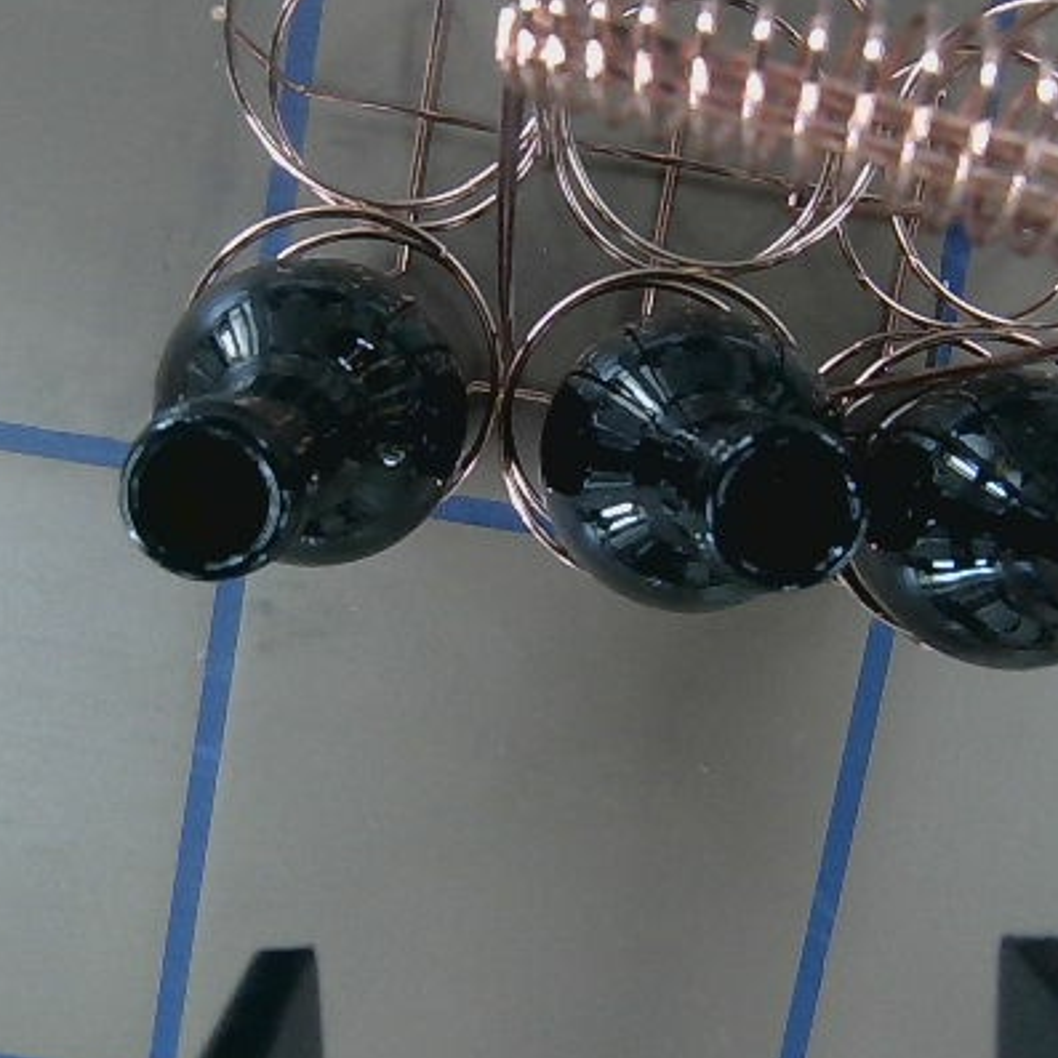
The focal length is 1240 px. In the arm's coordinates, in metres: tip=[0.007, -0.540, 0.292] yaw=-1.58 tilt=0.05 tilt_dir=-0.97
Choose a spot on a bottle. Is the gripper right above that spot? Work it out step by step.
Bottle: pixel (302, 443)
Spot straight below the gripper: (564, 630)
Offset right in the picture ≈ -0.050 m
Offset up in the picture ≈ 0.070 m
Picture right, in the arm's axes = (cos(yaw), sin(yaw)) = (cos(-1.58), sin(-1.58)) = (-0.009, -1.000)
Picture up, in the arm's axes = (-sin(yaw), cos(yaw)) = (1.000, -0.009)
Move = offset right × picture right + offset up × picture up = -0.050 × (-0.009, -1.000) + 0.070 × (1.000, -0.009) = (0.070, 0.049) m
Goal = tip + move = (0.007, -0.540) + (0.070, 0.049) = (0.077, -0.491) m
Distance to move = √(0.070² + 0.049²) = 0.085 m
Lined up (within 0.02 m)? 0.085 ≥ 0.02, so no
